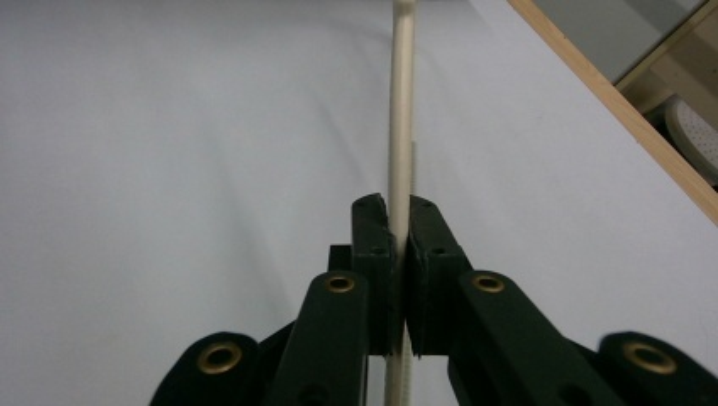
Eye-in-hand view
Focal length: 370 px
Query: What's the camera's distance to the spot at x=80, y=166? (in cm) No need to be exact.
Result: 18cm.
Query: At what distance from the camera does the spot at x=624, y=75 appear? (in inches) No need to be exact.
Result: 48in.
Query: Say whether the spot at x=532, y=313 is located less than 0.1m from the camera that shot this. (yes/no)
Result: Yes.
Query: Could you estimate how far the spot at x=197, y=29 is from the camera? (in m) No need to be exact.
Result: 0.25m.
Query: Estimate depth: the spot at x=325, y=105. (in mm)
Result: 251mm.
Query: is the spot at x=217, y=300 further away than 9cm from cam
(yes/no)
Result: Yes.
